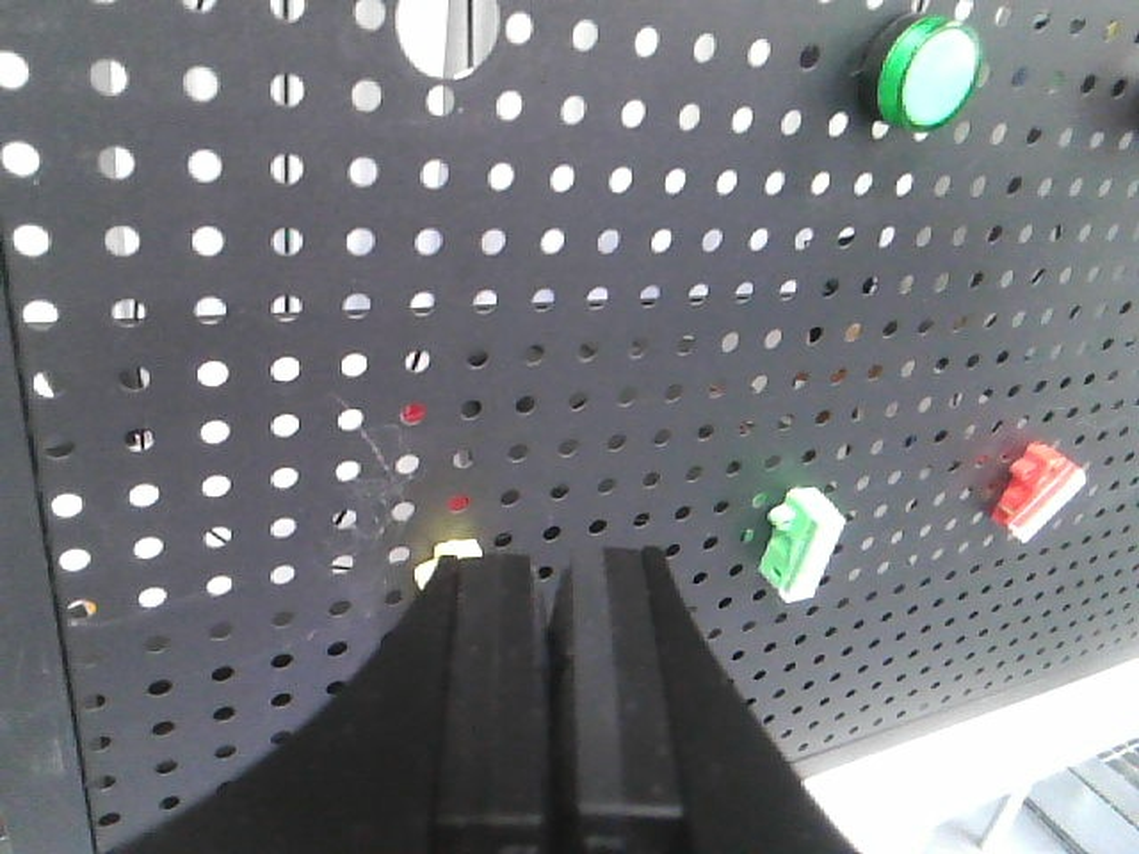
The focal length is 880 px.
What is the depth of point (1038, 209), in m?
0.295
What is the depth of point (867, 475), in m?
0.326
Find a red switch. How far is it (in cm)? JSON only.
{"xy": [1045, 479], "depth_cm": 35.1}
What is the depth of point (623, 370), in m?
0.252
